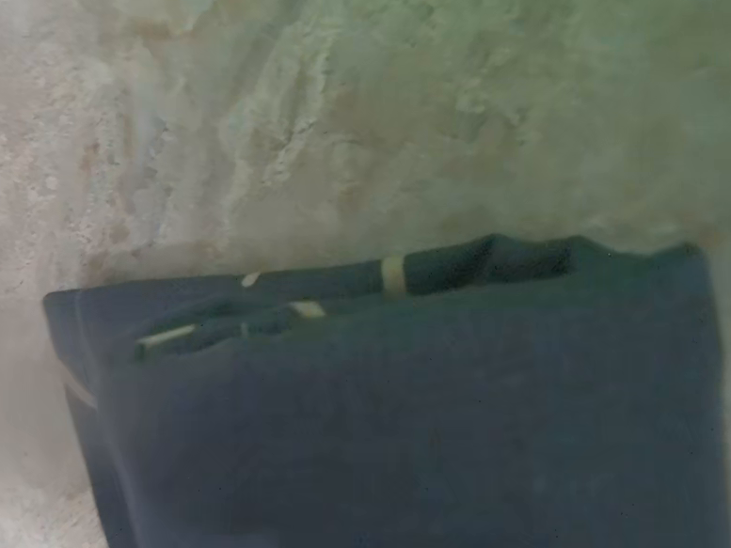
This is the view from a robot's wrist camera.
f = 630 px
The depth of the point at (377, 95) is 15 centimetres.
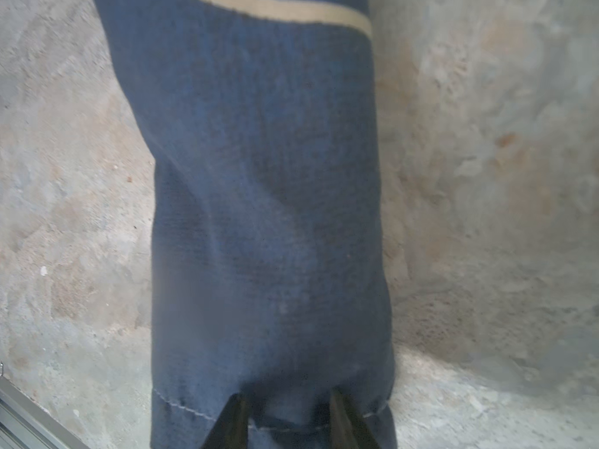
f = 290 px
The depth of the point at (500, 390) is 11 centimetres.
